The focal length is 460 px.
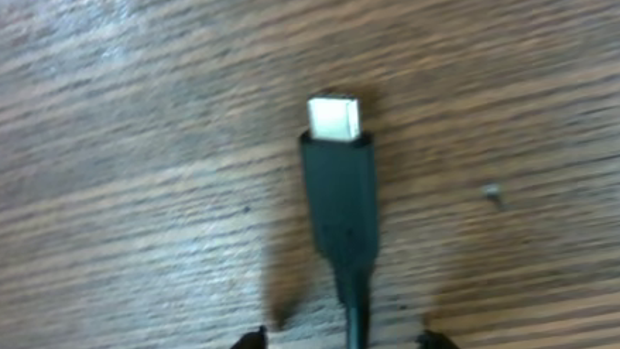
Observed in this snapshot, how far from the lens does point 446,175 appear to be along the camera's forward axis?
0.078m

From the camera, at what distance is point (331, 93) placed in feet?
0.243

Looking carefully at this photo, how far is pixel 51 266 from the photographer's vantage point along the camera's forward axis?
103 mm

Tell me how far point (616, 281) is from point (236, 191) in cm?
7.4

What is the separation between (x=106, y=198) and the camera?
0.092 metres

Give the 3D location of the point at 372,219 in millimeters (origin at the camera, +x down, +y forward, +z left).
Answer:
(8, 80, -11)

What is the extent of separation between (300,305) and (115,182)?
0.145 feet

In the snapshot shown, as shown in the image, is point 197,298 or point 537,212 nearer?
point 537,212

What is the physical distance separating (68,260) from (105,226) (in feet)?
0.047

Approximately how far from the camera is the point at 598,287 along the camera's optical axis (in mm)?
83

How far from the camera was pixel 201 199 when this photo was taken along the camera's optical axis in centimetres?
8.8

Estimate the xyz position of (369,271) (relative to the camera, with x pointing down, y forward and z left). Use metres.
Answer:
(0.019, 0.088, -0.012)

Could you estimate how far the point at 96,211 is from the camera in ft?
0.306

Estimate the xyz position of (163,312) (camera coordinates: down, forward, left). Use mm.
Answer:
(31, 105, 33)

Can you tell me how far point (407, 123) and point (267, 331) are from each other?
58 millimetres

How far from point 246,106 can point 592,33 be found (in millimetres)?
54

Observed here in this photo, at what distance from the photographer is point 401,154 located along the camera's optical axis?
77 millimetres

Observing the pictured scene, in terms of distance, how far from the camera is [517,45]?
0.066m

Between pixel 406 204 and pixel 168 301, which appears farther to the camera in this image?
pixel 168 301

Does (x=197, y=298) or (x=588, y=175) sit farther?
(x=197, y=298)
